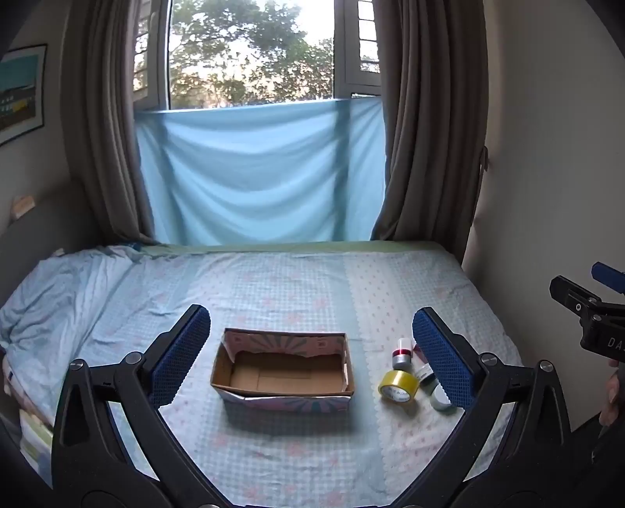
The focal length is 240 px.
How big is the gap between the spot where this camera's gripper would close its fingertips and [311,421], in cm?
49.8

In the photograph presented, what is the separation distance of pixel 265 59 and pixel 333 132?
0.494m

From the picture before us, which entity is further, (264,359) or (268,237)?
(268,237)

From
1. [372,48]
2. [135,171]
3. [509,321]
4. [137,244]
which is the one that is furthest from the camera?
[137,244]

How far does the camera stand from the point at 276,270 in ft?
3.007

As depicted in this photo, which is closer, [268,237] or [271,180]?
[271,180]

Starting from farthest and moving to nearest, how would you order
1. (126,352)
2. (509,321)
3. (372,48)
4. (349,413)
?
(372,48)
(509,321)
(126,352)
(349,413)

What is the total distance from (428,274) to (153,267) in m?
1.174

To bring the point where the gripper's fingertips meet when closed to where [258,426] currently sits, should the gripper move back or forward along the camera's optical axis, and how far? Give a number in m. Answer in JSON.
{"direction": "forward", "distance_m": 0.293}

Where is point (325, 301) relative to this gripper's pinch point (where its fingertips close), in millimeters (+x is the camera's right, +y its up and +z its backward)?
(41, -172, -648)

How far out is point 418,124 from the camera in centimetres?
79.5

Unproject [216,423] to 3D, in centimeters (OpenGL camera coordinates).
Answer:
(-22.9, -43.8, -41.5)

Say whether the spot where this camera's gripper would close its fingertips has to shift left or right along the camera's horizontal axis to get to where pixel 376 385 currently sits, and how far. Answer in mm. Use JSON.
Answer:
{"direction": "right", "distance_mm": 164}

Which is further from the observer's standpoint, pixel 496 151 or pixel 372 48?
pixel 372 48

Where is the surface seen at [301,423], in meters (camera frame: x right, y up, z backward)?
(-0.027, -0.425, -0.437)

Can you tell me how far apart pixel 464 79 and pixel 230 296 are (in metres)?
1.275

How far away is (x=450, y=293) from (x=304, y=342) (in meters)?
0.566

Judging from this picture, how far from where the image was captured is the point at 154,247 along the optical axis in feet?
3.435

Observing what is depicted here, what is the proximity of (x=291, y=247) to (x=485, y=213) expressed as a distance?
2.996ft

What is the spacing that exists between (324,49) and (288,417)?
1.367 metres

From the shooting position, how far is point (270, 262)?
951 millimetres

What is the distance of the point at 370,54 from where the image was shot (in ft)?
2.809

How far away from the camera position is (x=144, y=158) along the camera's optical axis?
1008mm

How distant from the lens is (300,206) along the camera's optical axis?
47.91 inches

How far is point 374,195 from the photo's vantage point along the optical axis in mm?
1205

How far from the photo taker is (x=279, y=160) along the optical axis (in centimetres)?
109.7

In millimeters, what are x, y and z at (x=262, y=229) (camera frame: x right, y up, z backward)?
(-271, 52, -1274)
